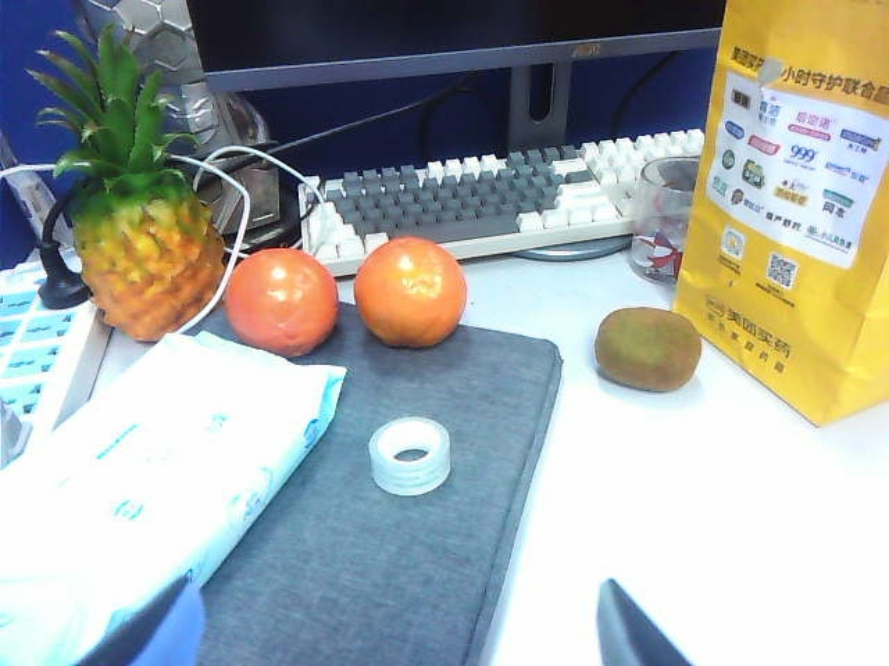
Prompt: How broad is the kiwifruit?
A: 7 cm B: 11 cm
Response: A

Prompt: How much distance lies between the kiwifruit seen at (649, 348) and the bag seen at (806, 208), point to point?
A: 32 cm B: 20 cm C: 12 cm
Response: C

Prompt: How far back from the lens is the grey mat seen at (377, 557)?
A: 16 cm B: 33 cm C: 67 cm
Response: B

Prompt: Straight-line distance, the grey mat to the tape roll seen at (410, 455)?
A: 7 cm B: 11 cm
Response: A

